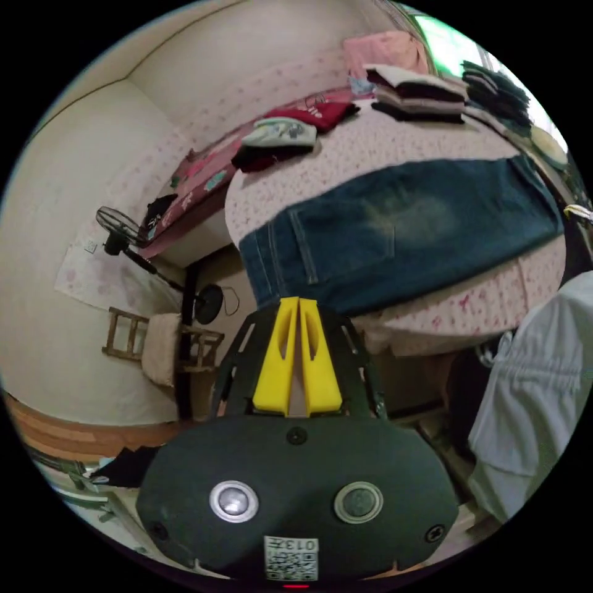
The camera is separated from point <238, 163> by 445mm.
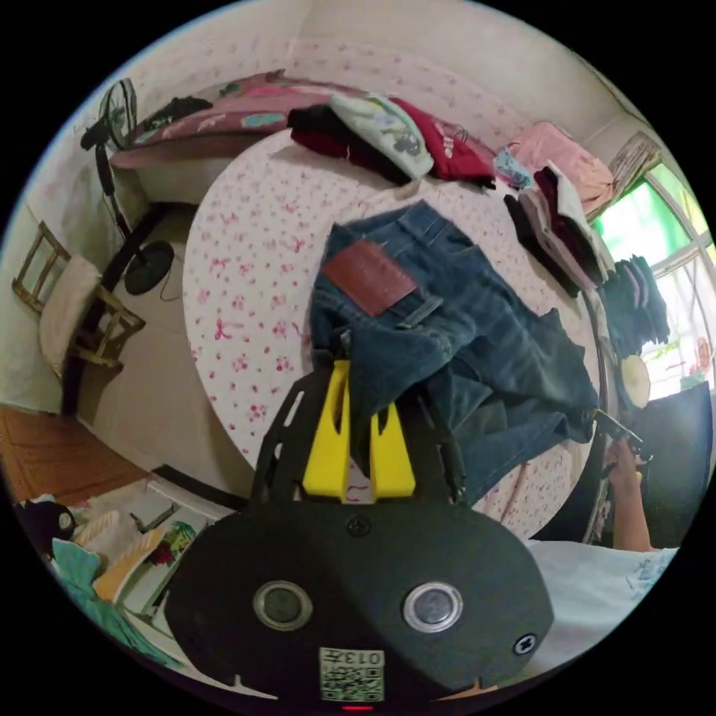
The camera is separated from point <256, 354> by 198mm.
